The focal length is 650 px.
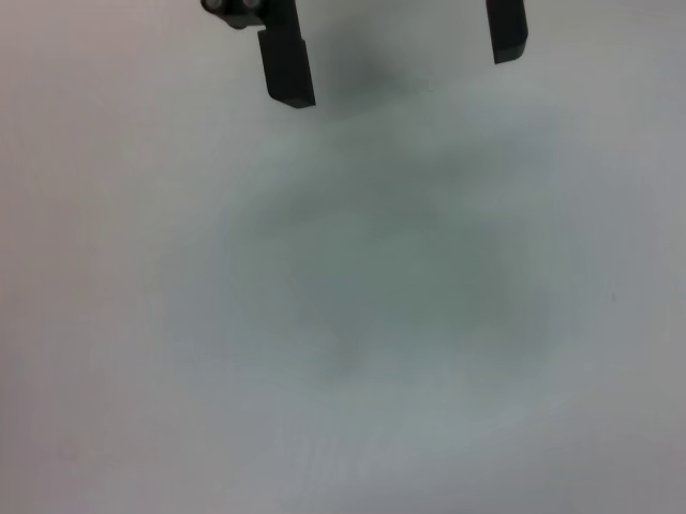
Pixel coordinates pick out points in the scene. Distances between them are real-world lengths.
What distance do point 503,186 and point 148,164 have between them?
13.8 centimetres

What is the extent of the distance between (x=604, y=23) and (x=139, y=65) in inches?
7.62

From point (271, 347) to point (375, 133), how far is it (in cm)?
9.4

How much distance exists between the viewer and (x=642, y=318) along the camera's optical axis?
0.741 feet

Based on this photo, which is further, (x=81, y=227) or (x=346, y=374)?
(x=81, y=227)

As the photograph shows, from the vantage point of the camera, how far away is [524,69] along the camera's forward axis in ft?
0.870

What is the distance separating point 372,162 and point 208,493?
0.133 meters

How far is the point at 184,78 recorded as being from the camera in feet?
0.896

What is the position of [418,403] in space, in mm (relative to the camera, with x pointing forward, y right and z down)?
(219, 28, 48)

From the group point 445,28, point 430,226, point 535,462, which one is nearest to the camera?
point 535,462

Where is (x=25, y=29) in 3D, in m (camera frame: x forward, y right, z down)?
(0.287, -0.135, -0.101)

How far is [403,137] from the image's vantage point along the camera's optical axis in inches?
10.13

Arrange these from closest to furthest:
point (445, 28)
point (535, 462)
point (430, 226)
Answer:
point (535, 462) < point (430, 226) < point (445, 28)

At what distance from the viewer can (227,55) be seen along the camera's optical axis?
27.6 cm

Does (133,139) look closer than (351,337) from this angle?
No

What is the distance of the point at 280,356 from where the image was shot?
0.228 metres

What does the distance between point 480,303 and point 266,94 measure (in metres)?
0.121

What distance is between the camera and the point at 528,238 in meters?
0.239

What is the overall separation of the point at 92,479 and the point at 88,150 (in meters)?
0.127

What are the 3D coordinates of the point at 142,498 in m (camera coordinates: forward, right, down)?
(0.213, -0.063, 0.078)

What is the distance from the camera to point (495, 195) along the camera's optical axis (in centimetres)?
24.6

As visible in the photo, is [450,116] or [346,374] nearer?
[346,374]

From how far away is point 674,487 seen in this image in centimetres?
20.6
